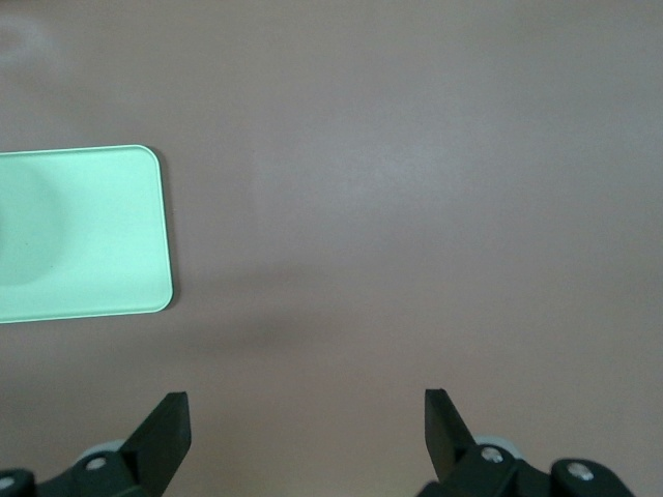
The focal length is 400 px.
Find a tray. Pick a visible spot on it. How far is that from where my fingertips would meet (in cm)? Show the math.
Where the fingertips would meet: pixel (307, 396), depth ≈ 16.4 cm
Tray: pixel (84, 240), depth ≈ 63.4 cm
Forward = object depth - fingertip depth = 63.4 - 16.4 = 47.0 cm
Right of the fingertips ≈ -38.7 cm
Down from the fingertips ≈ -7.5 cm
Distance = √(forward² + right² + down²) = √(47.0² + (-38.7)² + (-7.5)²) = 61.3 cm
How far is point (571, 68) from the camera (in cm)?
63.4
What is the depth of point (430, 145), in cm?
64.0
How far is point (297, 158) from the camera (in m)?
0.636
